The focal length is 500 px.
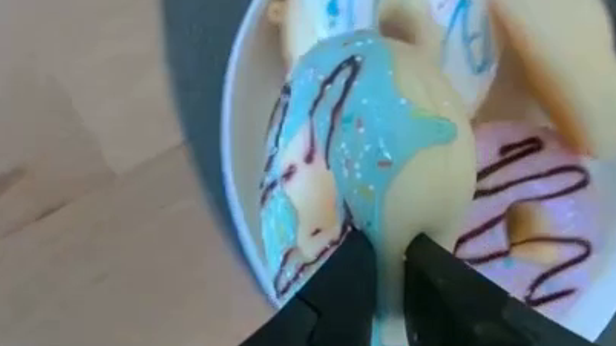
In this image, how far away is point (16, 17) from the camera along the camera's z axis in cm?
16.6

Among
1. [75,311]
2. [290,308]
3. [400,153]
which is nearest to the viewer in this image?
[290,308]

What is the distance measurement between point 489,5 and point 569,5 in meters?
0.033

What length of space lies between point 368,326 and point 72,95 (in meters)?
0.138

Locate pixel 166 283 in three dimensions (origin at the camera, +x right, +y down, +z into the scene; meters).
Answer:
(-0.049, 0.038, 0.173)

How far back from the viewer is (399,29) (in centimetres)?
18.0

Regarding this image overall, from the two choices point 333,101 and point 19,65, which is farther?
point 19,65

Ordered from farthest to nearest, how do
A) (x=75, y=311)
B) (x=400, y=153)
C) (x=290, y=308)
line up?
(x=75, y=311), (x=400, y=153), (x=290, y=308)

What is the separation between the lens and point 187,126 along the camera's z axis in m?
0.179

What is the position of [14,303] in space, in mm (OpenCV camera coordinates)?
(-92, 41, 159)

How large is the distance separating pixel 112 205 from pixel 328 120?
0.094m

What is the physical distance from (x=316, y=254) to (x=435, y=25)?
0.109 metres

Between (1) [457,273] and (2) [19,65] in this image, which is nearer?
(1) [457,273]

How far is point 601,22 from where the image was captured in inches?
5.93

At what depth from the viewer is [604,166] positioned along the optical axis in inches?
8.84

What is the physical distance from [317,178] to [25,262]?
108 millimetres

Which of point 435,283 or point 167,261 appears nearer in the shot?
point 435,283

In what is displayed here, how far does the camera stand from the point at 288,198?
115 millimetres

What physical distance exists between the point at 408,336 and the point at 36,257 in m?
0.126

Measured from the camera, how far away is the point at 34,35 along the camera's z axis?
167mm

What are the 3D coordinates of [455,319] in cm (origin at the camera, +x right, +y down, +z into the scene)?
(2.1, 2.1, 6.9)

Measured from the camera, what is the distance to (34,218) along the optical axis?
0.534 ft

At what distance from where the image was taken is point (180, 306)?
17.4cm
